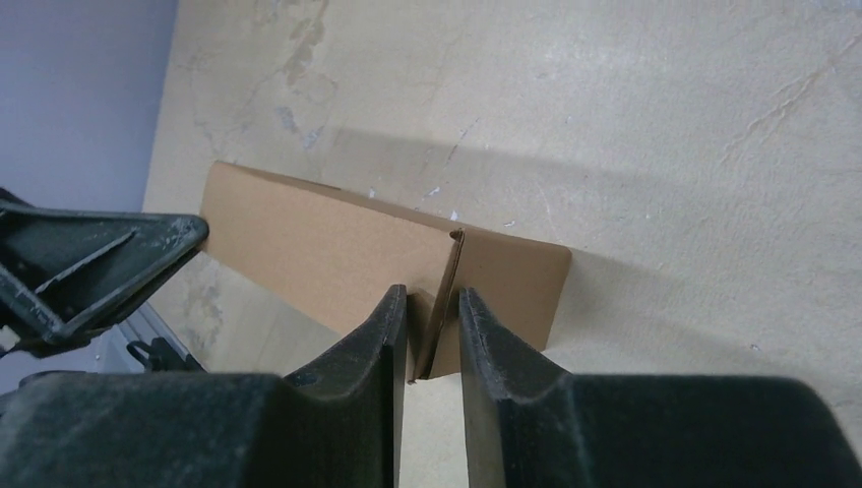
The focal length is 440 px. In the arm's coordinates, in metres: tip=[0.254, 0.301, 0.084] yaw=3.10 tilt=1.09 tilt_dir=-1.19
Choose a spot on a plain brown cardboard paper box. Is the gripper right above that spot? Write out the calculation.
Plain brown cardboard paper box: pixel (321, 243)
Where the gripper would land: (544, 289)
Gap right in the image ≈ -0.053 m
Gap up in the image ≈ 0.020 m
Image right, in the arm's axes = (cos(yaw), sin(yaw)) = (cos(3.10), sin(3.10)) = (-0.999, 0.042)
Image up, in the arm's axes = (-sin(yaw), cos(yaw)) = (-0.042, -0.999)
Move = gap right × image right + gap up × image up = -0.053 × (-0.999, 0.042) + 0.020 × (-0.042, -0.999) = (0.052, -0.022) m
Target = tip + move = (0.254, 0.301) + (0.052, -0.022) = (0.306, 0.279) m
Length of the move = √(0.052² + (-0.022)²) = 0.056 m
Lined up (within 0.02 m)? 0.056 ≥ 0.02, so no
